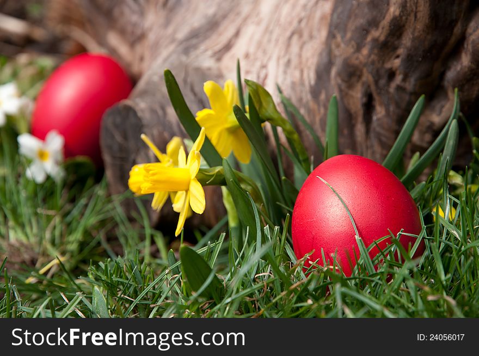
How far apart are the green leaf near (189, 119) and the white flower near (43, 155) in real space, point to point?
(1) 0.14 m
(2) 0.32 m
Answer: 1
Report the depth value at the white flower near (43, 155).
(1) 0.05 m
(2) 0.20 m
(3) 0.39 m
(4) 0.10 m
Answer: 3
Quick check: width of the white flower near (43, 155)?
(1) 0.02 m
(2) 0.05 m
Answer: 1
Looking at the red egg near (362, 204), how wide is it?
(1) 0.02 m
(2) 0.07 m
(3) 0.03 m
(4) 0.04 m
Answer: 4
